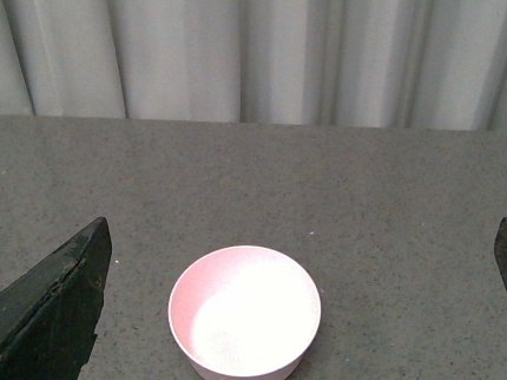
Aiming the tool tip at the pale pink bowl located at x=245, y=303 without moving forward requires 18 millimetres left and 294 millimetres down.
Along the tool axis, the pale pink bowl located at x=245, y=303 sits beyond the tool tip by 218 millimetres.
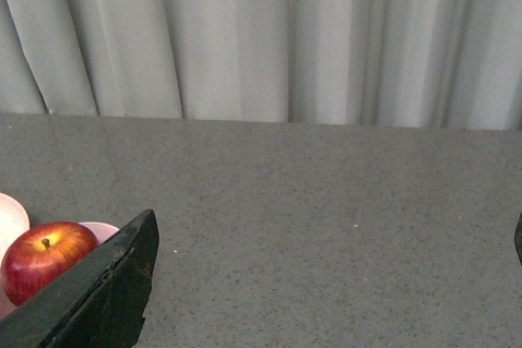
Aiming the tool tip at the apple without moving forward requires 214 millimetres left and 205 millimetres down.
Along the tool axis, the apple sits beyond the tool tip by 186 millimetres.
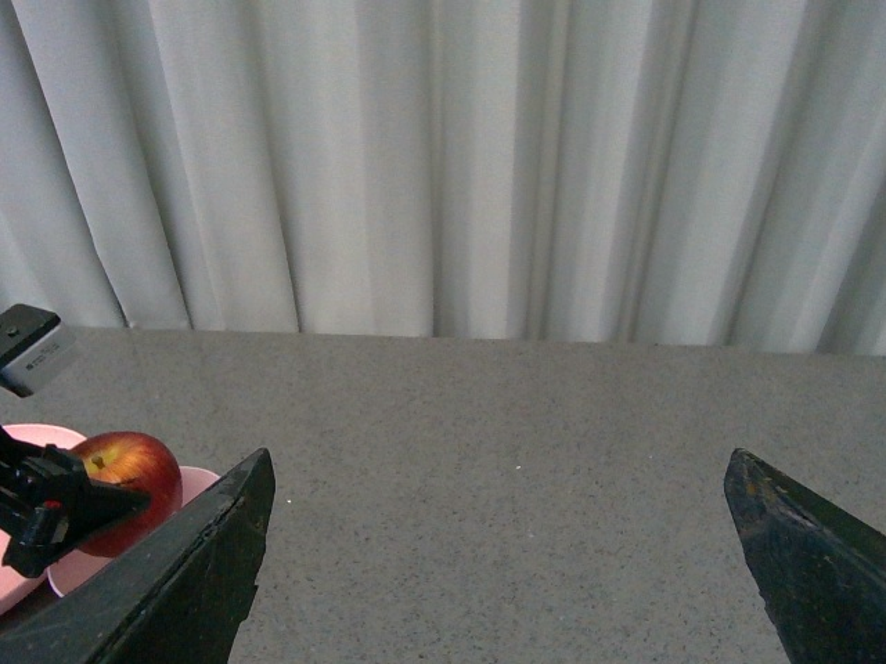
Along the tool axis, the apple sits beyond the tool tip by 200 millimetres.
